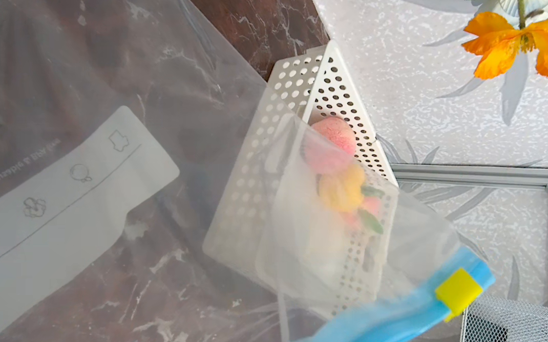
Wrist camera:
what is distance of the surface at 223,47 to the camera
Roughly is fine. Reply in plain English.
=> The distance from the camera to the surface at 223,47 is 36 cm.
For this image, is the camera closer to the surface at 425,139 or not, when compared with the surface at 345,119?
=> no
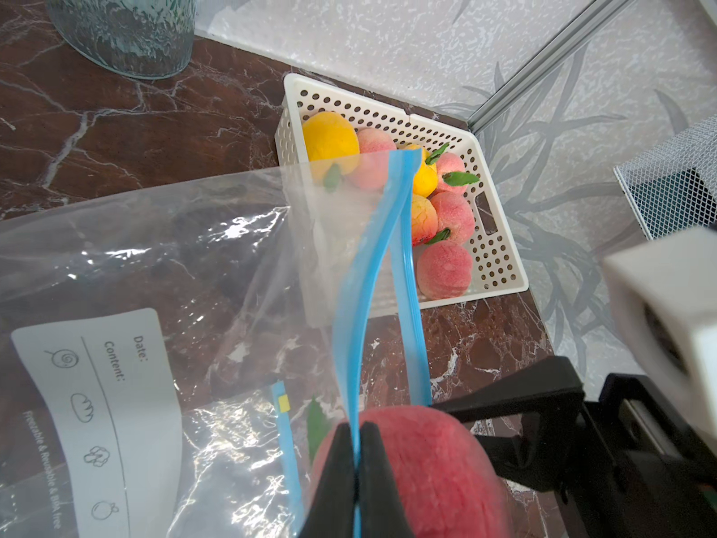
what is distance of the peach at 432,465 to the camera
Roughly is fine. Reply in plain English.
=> The distance from the camera to the peach at 432,465 is 9 cm.
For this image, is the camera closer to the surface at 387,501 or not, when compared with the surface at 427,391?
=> yes
